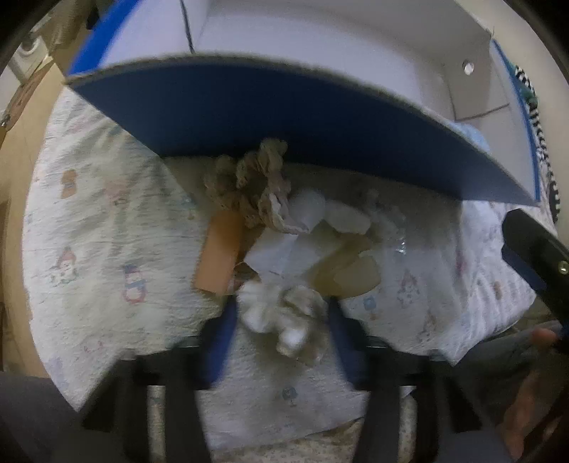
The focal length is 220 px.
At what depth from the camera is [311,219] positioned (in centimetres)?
13.0

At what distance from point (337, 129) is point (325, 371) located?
0.486ft

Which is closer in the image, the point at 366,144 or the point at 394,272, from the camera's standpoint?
the point at 366,144

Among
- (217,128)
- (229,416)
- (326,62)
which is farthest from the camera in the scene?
(326,62)

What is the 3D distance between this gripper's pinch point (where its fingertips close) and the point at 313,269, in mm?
30

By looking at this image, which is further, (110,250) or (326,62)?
(326,62)

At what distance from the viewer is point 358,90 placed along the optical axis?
0.165 ft

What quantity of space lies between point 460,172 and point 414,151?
0.05 m

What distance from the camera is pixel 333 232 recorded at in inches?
5.92

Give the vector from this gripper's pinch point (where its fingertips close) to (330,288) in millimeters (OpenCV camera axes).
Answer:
(33, -4, 13)

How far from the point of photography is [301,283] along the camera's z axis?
0.14 metres

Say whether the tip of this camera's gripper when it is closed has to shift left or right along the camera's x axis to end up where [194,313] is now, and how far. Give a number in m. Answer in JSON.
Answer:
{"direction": "left", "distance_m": 0.054}

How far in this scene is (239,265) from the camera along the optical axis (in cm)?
13.2

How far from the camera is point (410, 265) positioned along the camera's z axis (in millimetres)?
164

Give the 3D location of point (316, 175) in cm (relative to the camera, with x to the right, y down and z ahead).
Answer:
(2.5, -5.0, 15.6)

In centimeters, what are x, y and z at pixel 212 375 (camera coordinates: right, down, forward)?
(-2.6, 4.9, 6.7)

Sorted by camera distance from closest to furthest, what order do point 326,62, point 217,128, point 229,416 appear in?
point 217,128 → point 229,416 → point 326,62

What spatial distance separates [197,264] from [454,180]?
0.19m

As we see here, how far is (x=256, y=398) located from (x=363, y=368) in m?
0.09

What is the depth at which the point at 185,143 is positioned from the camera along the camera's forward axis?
0.11 m

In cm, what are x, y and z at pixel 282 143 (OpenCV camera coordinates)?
(0.0, -5.2, 10.7)

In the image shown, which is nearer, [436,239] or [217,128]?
[217,128]

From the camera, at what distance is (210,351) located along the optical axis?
74 millimetres

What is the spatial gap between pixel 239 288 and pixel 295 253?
1.67 inches

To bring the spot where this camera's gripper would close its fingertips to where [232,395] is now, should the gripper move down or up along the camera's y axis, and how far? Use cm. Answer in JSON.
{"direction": "down", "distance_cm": 6.6}

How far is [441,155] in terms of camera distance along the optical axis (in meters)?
0.08

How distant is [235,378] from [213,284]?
64 mm
